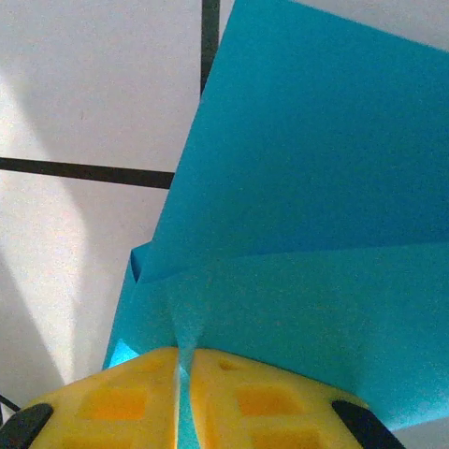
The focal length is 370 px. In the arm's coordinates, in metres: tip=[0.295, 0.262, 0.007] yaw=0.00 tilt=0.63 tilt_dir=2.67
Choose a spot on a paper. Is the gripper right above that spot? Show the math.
Paper: pixel (324, 215)
Where the gripper would land: (190, 364)
Offset right in the image ≈ 0.031 m
Offset up in the image ≈ 0.040 m
Image right, in the arm's axes = (cos(yaw), sin(yaw)) = (cos(0.00), sin(0.00)) = (1.000, 0.000)
Image up, in the arm's axes = (-sin(yaw), cos(yaw)) = (0.000, 1.000)
Move = offset right * image right + offset up * image up = 0.031 * (1.000, 0.000) + 0.040 * (0.000, 1.000) = (0.031, 0.040) m
New position = tip + move = (0.295, 0.262) + (0.031, 0.040) = (0.326, 0.302) m
Distance to move = sqrt(0.031^2 + 0.040^2) = 0.051 m
Lined up (within 0.02 m)? 0.051 >= 0.02, so no
